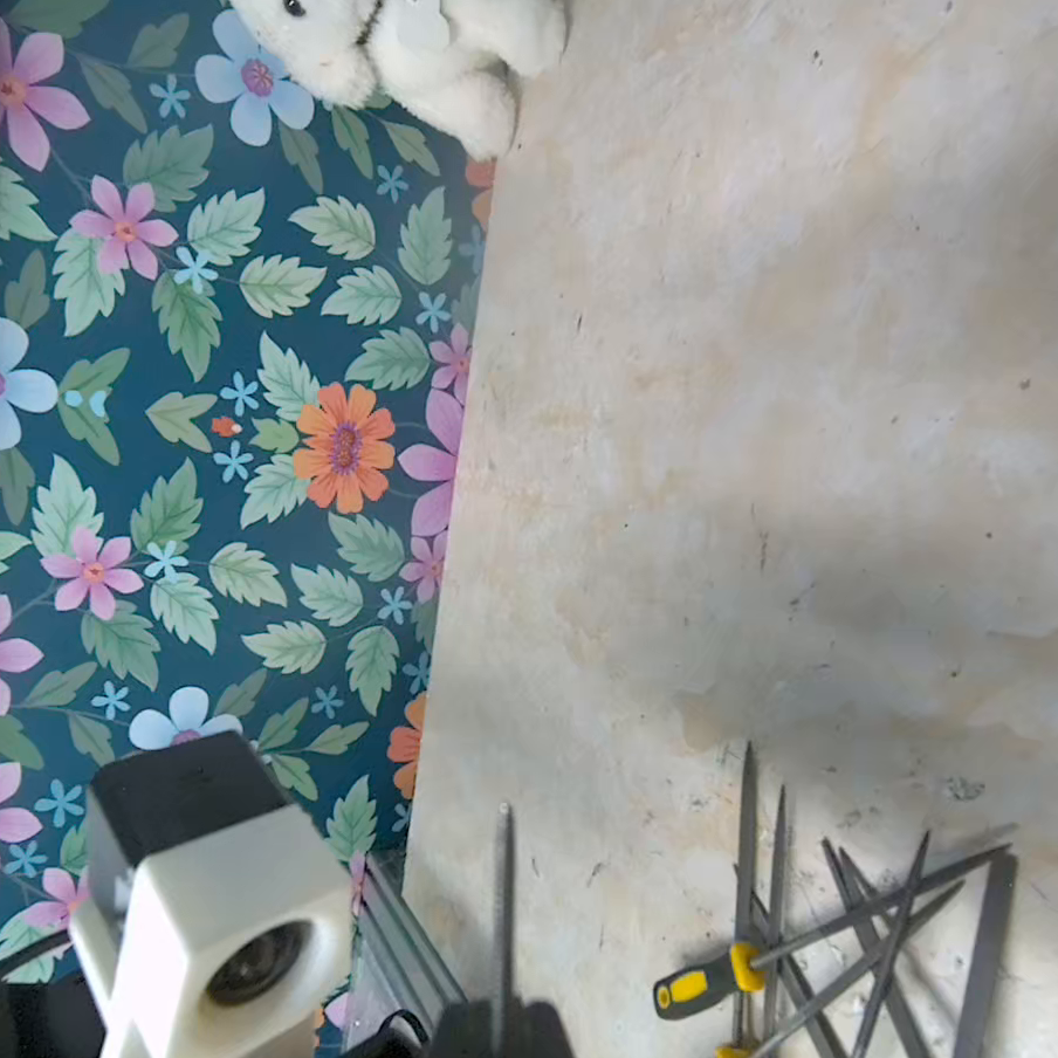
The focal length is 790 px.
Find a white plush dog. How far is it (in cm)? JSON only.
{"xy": [375, 13], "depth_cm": 50.3}
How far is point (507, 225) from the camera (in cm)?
58.5
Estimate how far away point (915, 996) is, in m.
0.260
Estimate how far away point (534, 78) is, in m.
0.564
